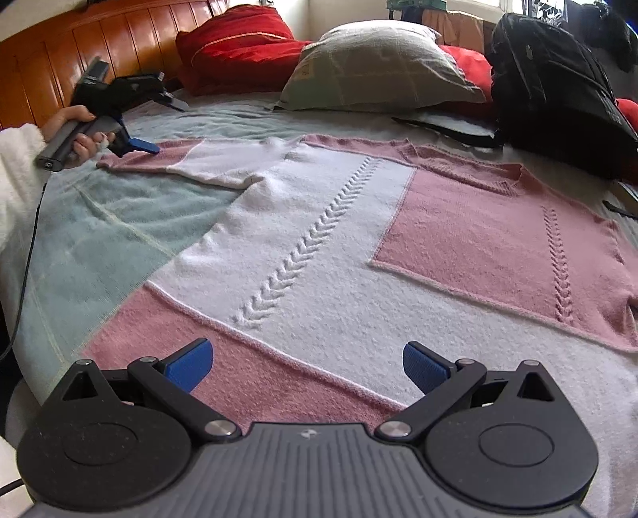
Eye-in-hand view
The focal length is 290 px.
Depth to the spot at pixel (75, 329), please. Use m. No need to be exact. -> 0.20m.
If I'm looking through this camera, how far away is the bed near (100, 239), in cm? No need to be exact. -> 28cm.
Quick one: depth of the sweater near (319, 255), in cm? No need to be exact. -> 24cm.
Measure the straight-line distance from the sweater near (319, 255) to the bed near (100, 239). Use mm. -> 256mm.
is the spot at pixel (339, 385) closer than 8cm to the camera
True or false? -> False.
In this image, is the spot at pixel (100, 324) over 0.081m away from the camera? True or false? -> True.
